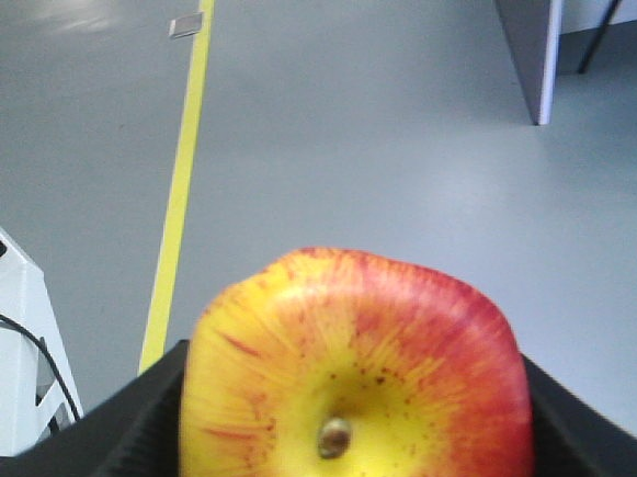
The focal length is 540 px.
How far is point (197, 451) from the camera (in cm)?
9.1
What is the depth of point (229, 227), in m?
1.486
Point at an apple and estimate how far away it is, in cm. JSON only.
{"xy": [356, 396], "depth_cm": 9.8}
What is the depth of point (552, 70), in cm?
129.9
